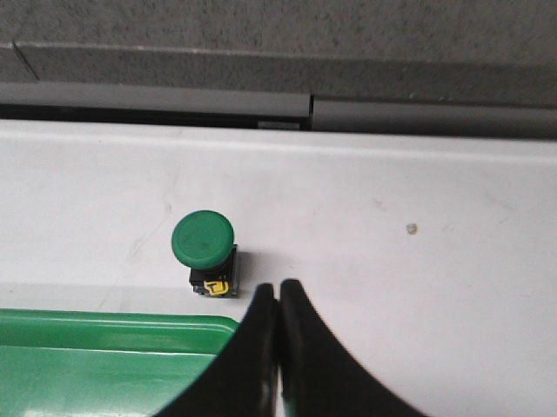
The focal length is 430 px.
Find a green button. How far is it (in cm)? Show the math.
Location: (204, 234)
Endpoints: (171, 239), (233, 239)
Size in the image = 233 - 171 = 62 px
Actual size ≈ 3.7 cm
Distance = focal length · actual size / size in the image = 430 · 3.7 / 62 = 25.7 cm
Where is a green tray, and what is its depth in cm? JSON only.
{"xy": [70, 364], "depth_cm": 29.6}
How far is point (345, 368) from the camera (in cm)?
7.3
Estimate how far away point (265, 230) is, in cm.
34.3
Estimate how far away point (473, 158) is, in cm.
37.2
